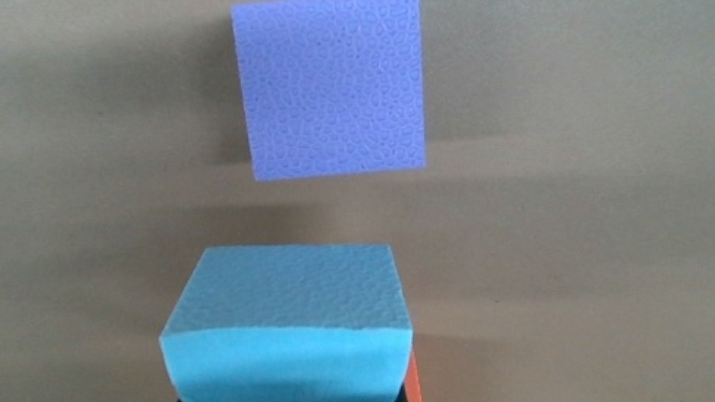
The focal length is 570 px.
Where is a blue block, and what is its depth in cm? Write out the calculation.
Position in the image: (285, 341)
Edge pixels: (181, 397), (396, 392)
Size in the image = √((396 − 181)² + (397 − 392)²) = 215 px
True size ≈ 4.9 cm
Distance from the camera = focal length × true size ÷ size in the image = 570 × 4.9 ÷ 215 = 13.0 cm
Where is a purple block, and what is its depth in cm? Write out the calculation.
Position in the image: (326, 62)
Edge pixels: (242, 94), (422, 76)
Size in the image = √((422 − 242)² + (94 − 76)²) = 181 px
True size ≈ 6.0 cm
Distance from the camera = focal length × true size ÷ size in the image = 570 × 6.0 ÷ 181 = 18.9 cm
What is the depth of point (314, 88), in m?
0.188
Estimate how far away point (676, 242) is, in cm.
27.0
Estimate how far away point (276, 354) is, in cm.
12.6
